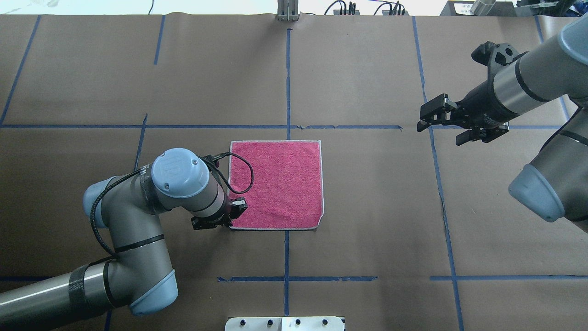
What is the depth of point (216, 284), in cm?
75.3
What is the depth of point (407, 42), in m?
1.01
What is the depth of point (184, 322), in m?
0.72
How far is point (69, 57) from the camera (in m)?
0.97
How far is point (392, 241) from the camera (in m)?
0.79
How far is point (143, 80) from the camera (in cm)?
94.3
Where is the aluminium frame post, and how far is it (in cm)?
(287, 10), 99.2 cm
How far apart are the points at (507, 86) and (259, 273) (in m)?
0.61
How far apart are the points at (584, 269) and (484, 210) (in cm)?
25.2
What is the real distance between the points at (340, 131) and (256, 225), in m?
0.34
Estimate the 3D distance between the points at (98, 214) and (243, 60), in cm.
63.8
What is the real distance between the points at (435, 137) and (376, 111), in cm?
17.5
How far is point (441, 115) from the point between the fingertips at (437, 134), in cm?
7.6
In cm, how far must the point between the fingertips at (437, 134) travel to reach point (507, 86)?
20.5
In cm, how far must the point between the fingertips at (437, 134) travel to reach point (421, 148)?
22.7
